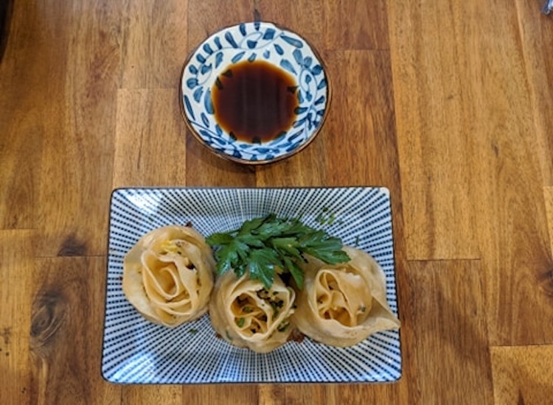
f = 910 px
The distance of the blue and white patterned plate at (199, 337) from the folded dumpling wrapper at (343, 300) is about 4.2 in.
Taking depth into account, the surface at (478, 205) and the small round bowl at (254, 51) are 8.3 in apart.
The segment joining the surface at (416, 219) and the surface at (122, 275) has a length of 9.0 in.
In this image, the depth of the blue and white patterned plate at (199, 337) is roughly 24.5 in.
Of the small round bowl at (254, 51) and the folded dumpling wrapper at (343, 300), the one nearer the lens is the folded dumpling wrapper.
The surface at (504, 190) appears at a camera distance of 27.7 in.
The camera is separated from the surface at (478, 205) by 27.5 in.
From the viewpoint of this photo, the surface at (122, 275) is 24.0 in away.
